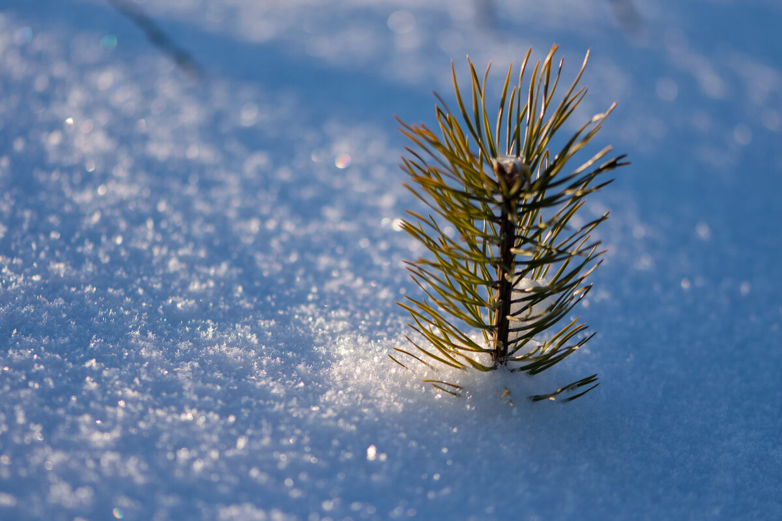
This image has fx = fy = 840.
Operator: What's the actual width across the dark brown stem at [507, 242]?
Robot: 0.4 cm.
Operator: How far back from the lens is the dark brown stem at [507, 242]?
Robot: 27.6 cm.
